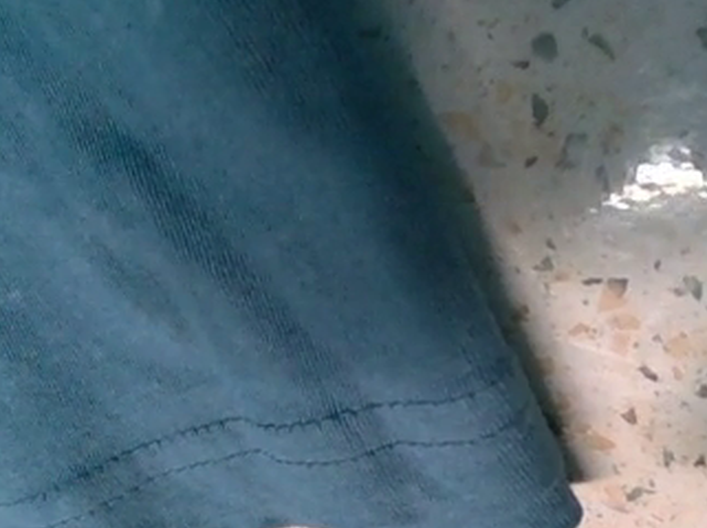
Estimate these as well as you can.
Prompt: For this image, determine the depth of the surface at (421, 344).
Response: 104 mm

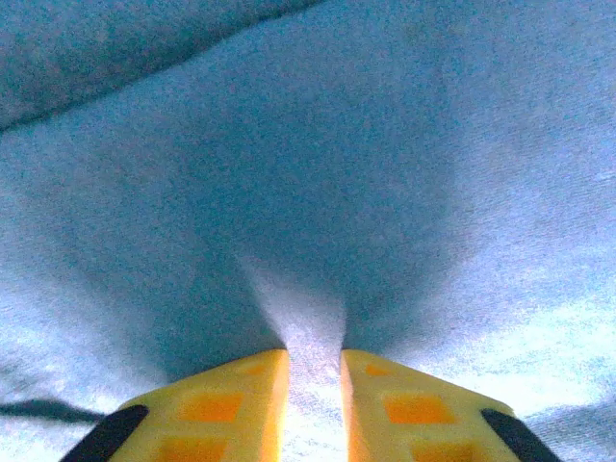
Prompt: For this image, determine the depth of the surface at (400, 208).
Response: 74 mm

